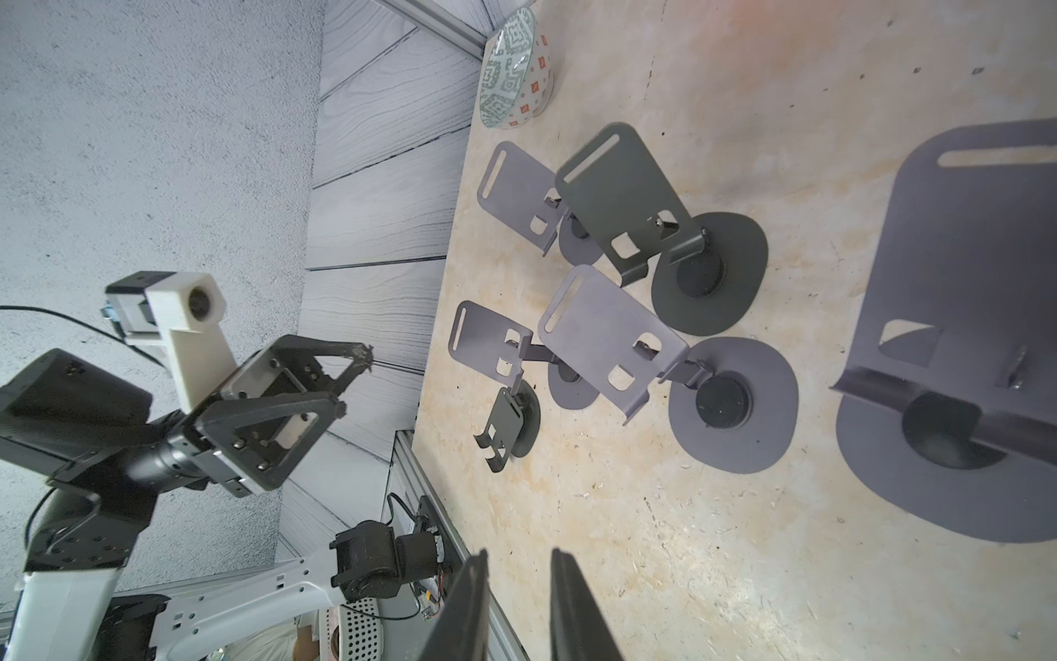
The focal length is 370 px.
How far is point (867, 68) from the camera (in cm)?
20.3
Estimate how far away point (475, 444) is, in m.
0.526
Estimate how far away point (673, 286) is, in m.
0.286
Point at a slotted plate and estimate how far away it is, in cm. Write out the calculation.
Pixel: (600, 324)
Edges: (577, 372), (637, 302)
Apparent span = √((637 − 577)² + (372 − 302)²) = 92 px
Real span ≈ 5.6 cm
Distance = focal length × real span ÷ apparent span = 370 × 5.6 ÷ 92 = 22.5 cm
